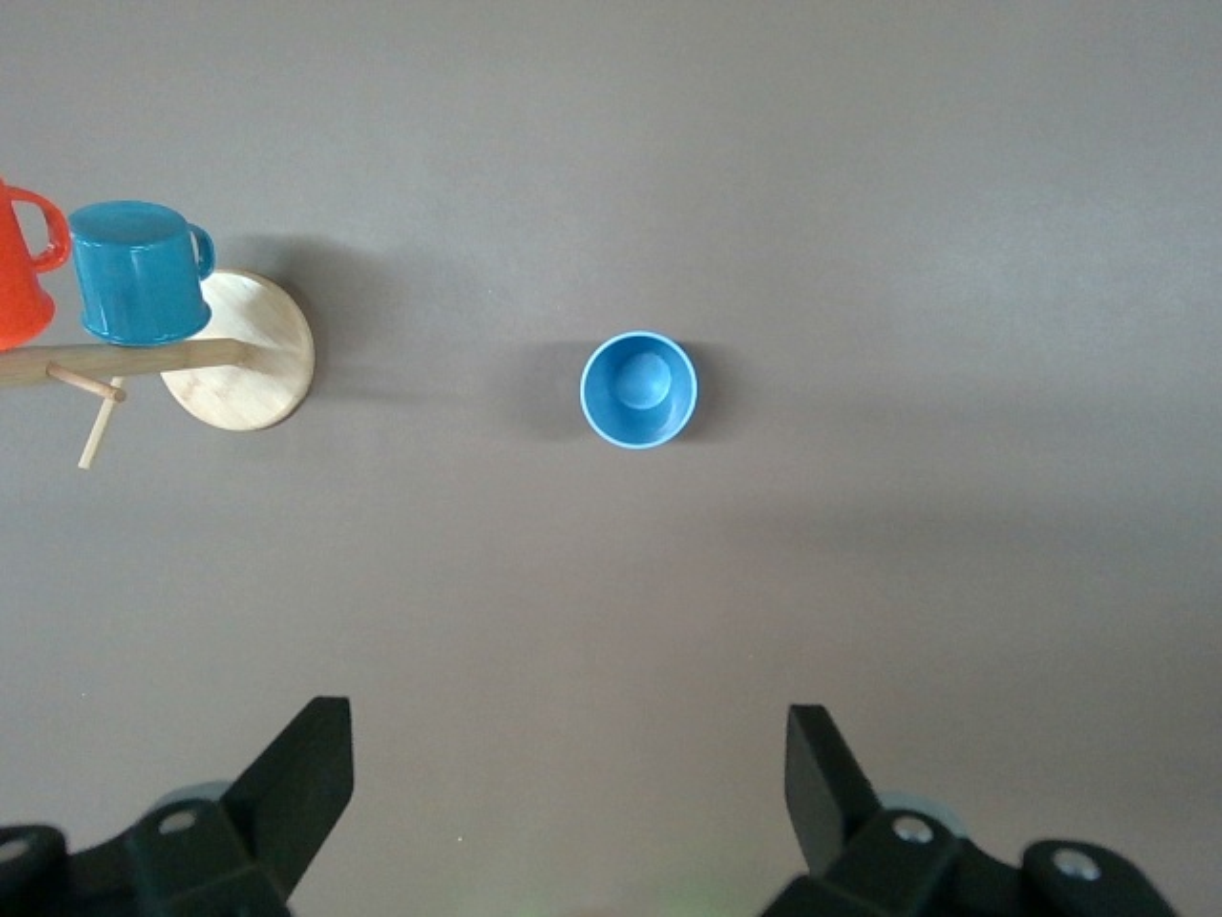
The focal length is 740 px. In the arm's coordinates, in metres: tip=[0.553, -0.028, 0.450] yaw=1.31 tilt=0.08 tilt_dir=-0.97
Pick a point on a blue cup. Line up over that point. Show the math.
Blue cup: pixel (142, 258)
Spot straight below the gripper: (632, 462)
Offset right in the picture: about -0.288 m
Offset up in the picture: about 0.151 m
Picture right, in the arm's axes = (cos(yaw), sin(yaw)) = (cos(1.31), sin(1.31)) = (0.258, 0.966)
Picture up, in the arm's axes = (-sin(yaw), cos(yaw)) = (-0.966, 0.258)
Move = offset right * picture right + offset up * picture up = -0.288 * (0.258, 0.966) + 0.151 * (-0.966, 0.258) = (-0.220, -0.239) m
Target = tip + move = (0.553, -0.028) + (-0.220, -0.239) = (0.333, -0.267) m
Length of the move = sqrt((-0.220)^2 + (-0.239)^2) = 0.325 m
Already lined up (within 0.02 m)? 0.325 >= 0.02, so no
